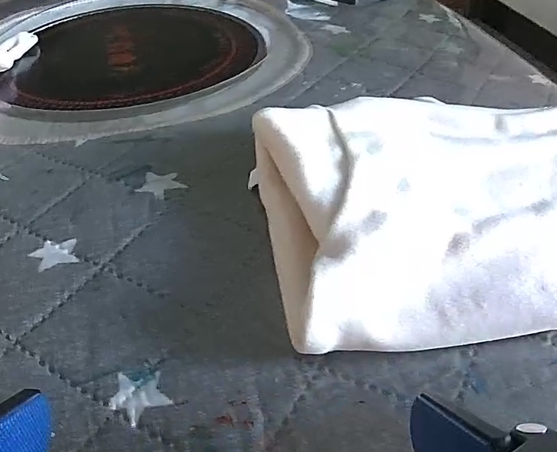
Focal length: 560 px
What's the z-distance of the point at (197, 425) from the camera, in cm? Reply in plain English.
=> Approximately 18.4 centimetres.
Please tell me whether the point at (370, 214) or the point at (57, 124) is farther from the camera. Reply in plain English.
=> The point at (57, 124), it's more distant.
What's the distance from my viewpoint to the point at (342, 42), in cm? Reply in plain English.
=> I'd estimate 45.2 centimetres.
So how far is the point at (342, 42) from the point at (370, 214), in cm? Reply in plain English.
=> Just about 26.8 centimetres.
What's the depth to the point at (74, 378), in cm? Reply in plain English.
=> Around 19.4 centimetres.
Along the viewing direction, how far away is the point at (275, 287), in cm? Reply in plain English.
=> Approximately 23.6 centimetres.
